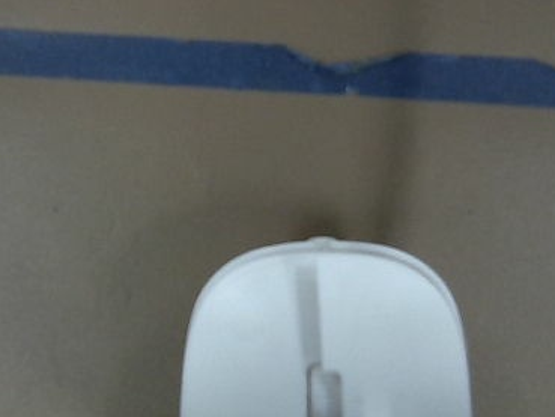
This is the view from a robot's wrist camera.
- Do you think the spot at x=381, y=258 or the spot at x=460, y=206 is closer to the camera?
- the spot at x=381, y=258
- Give me the depth of the spot at x=525, y=98. Give it in mm.
- 153 mm
- Estimate the distance from the camera to the spot at x=236, y=188. Give it in mm.
- 159 mm
